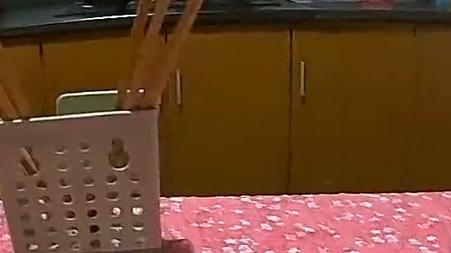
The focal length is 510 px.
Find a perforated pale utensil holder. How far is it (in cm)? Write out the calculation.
Position in the image: (84, 218)
Edge pixels: (3, 202), (159, 190)
Size in the image = sqrt((159 - 3)**2 + (202 - 190)**2) = 156 px
Actual size ~ 12.6 cm
Depth = focal length * actual size / size in the image = 510 * 12.6 / 156 = 41.2 cm
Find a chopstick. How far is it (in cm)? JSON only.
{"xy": [188, 15], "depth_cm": 32.0}
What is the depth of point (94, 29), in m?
1.436
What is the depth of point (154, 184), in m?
0.396
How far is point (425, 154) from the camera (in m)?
1.619
